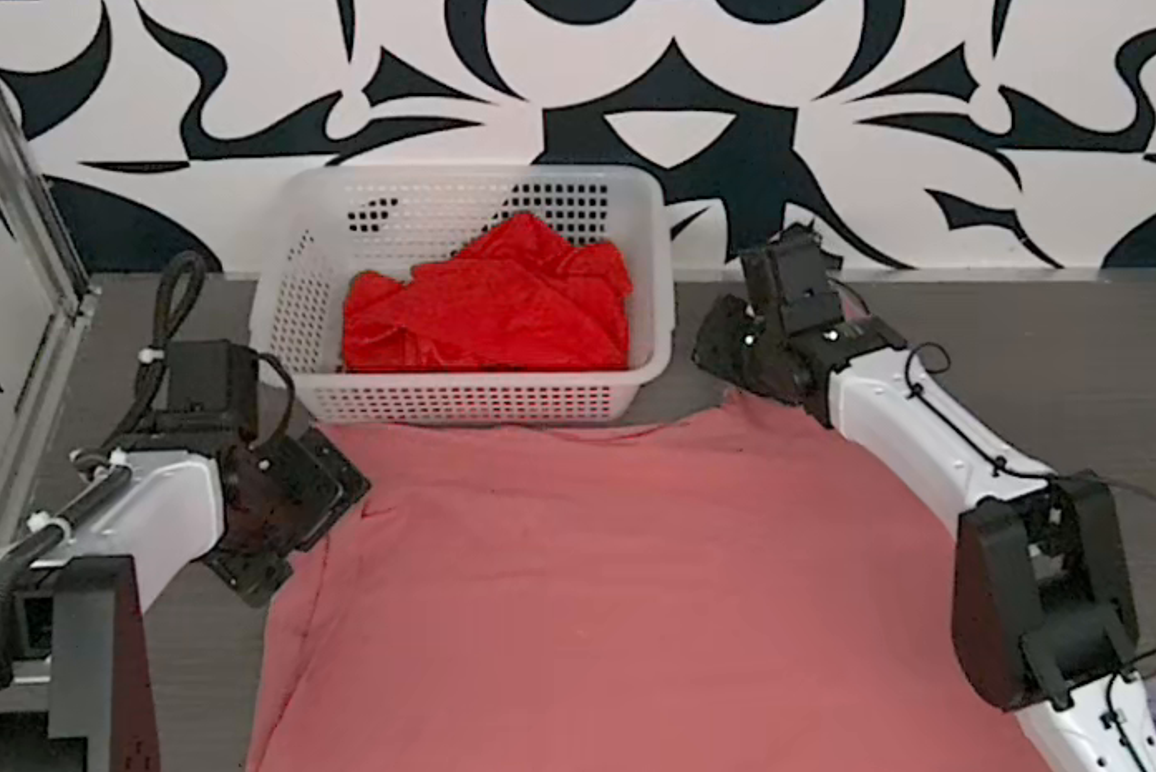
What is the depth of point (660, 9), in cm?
106.1
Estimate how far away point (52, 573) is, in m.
0.526
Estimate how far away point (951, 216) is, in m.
1.242
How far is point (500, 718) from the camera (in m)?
0.942
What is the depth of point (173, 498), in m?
0.672
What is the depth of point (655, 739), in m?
0.933
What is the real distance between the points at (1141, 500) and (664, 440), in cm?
46.6
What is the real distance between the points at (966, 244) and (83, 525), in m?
0.905
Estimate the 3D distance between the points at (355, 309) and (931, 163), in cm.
56.0
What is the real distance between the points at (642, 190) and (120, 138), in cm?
48.3
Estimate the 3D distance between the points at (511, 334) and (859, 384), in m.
0.375
